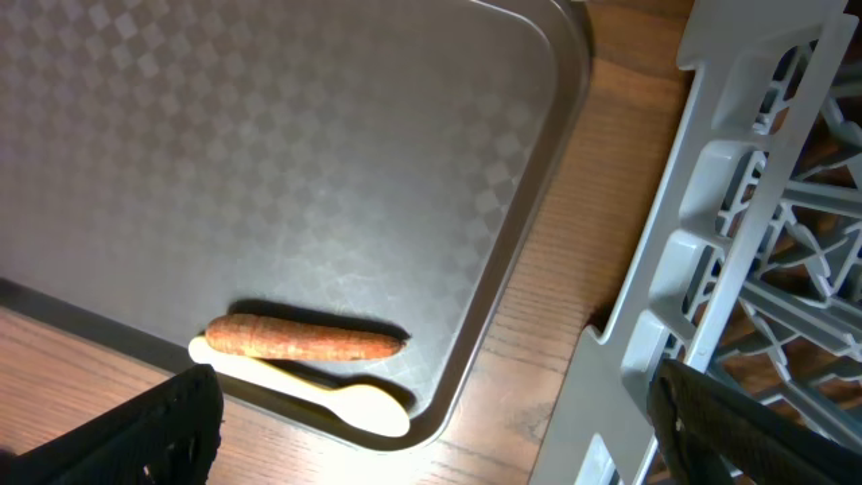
Q1. Which way do you shift the gripper sideways to widen the gap between it and the brown tray located at (x=276, y=156)?
A1. Right

Q2. Is the carrot positioned on the left of my jaws? Write 1 for yes and 0 for no.
A2. 1

Q3. To head to the carrot, should the brown tray located at (x=276, y=156) move down or up in the image?
A3. Down

Q4. Would the gripper's fingertips be short of the brown tray located at (x=276, y=156) after a 9cm push forward? Write 1 for yes and 0 for no.
A4. 1

